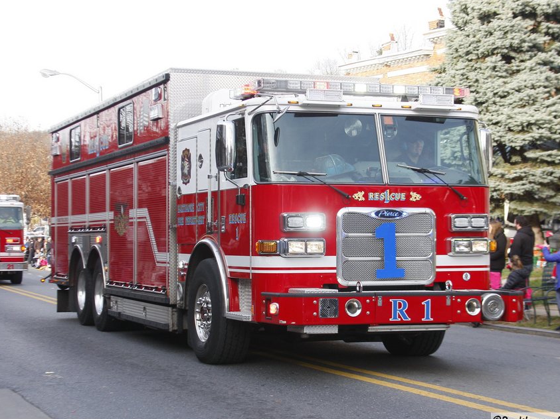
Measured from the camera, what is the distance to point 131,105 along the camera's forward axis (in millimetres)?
12582

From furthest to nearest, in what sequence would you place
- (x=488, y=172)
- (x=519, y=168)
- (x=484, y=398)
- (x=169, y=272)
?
1. (x=519, y=168)
2. (x=169, y=272)
3. (x=488, y=172)
4. (x=484, y=398)

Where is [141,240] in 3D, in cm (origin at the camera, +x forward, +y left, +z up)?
(1206, 205, -47)

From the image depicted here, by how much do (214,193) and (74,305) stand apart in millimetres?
6870

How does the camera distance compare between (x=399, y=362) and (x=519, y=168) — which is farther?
(x=519, y=168)

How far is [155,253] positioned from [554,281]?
7.54m

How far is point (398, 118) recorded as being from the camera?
904 cm

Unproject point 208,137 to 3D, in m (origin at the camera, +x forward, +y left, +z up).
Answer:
(10.00, 0.88, 0.89)

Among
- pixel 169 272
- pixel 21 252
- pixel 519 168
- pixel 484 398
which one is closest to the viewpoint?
pixel 484 398

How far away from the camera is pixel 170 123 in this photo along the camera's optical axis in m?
11.1

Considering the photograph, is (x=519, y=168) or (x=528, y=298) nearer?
(x=528, y=298)

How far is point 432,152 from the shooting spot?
9.04m

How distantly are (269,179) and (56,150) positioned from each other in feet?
31.9

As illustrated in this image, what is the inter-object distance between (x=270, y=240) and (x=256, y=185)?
0.62 meters

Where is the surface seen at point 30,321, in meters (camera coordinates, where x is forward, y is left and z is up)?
(15.87, 4.85, -2.18)

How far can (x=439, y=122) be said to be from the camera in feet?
30.1

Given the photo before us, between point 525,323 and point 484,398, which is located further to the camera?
point 525,323

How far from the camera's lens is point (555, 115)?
73.7 ft

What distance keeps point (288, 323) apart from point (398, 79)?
27211 millimetres

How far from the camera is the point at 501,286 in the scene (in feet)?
53.5

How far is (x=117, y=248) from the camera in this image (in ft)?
42.9

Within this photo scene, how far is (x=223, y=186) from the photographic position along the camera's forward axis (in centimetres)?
946

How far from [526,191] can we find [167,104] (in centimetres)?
1454
